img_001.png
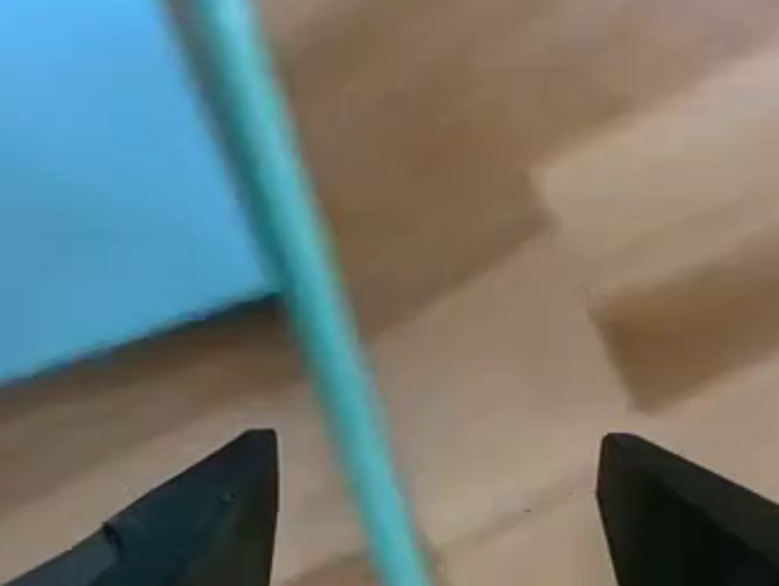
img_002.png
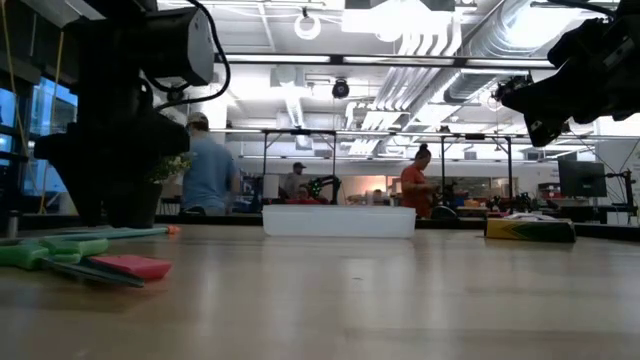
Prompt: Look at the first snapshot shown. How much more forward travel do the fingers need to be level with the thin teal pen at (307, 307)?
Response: 1.7 cm

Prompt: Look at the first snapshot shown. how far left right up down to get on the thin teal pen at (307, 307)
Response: left 2.2 cm, up 1.9 cm

